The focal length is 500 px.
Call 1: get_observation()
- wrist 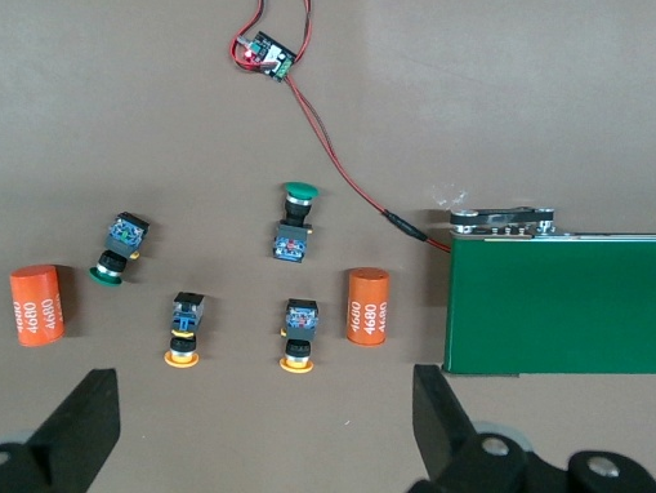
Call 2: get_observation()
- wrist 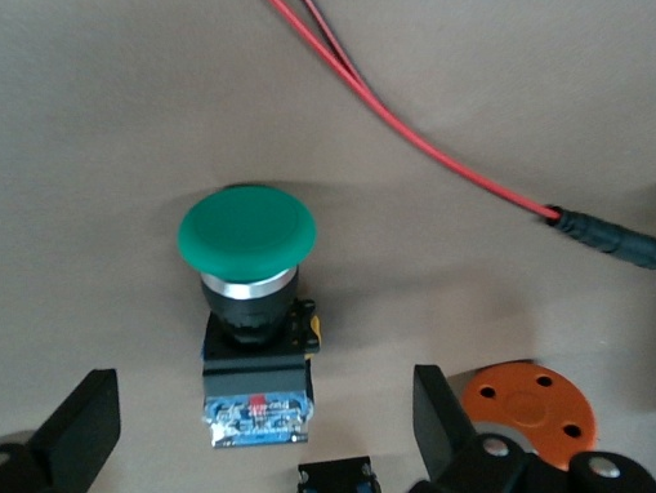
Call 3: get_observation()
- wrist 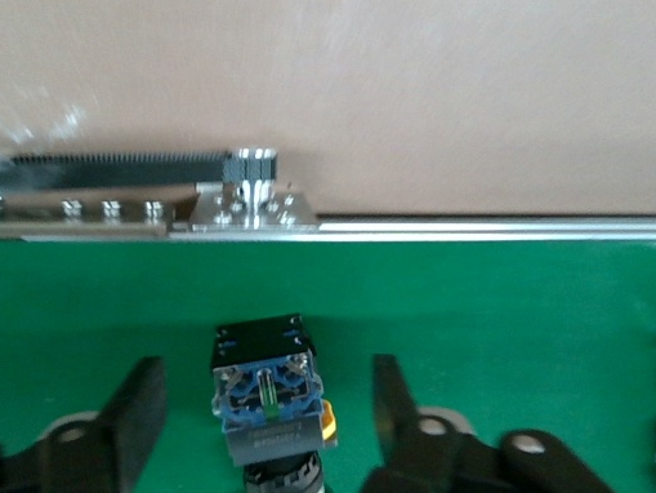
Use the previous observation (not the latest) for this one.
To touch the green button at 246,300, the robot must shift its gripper 0.005 meters left, 0.033 meters up and 0.021 meters back.
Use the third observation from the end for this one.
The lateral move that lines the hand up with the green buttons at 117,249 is 0.192 meters left.
